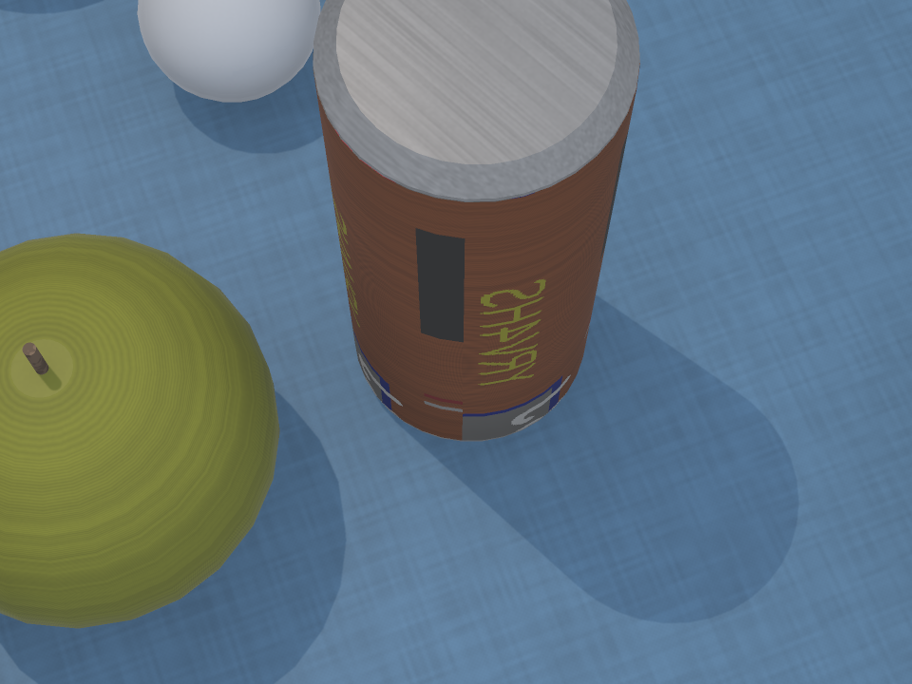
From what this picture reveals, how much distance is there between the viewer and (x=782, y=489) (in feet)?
1.27

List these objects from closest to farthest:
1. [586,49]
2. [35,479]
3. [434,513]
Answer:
[586,49]
[35,479]
[434,513]

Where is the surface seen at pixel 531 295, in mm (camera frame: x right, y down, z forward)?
(14, -8, 313)

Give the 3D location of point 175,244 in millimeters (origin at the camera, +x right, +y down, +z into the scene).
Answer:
(-67, -23, 410)

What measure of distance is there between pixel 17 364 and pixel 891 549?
0.19 metres

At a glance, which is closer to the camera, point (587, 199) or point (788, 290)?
point (587, 199)

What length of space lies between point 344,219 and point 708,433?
121 mm

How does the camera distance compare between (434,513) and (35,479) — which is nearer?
(35,479)

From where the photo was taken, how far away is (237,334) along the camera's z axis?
0.34 metres

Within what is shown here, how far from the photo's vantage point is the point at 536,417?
386 millimetres

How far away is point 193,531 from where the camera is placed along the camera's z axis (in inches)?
13.01

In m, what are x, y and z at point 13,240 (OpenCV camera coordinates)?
(-0.105, -0.024, 0.410)

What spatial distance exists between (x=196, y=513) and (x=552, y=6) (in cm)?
12.0

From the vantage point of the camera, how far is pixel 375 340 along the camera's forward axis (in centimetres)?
35.3

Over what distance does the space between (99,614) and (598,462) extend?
0.12m

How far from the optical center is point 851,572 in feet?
1.25

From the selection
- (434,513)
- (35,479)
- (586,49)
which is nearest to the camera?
(586,49)

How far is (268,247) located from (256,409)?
0.255 ft

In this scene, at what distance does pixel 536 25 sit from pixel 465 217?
3.3cm

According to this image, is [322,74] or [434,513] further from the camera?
[434,513]

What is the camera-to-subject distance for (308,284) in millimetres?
406

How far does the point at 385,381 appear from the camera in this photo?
372mm

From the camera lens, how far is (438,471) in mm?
390
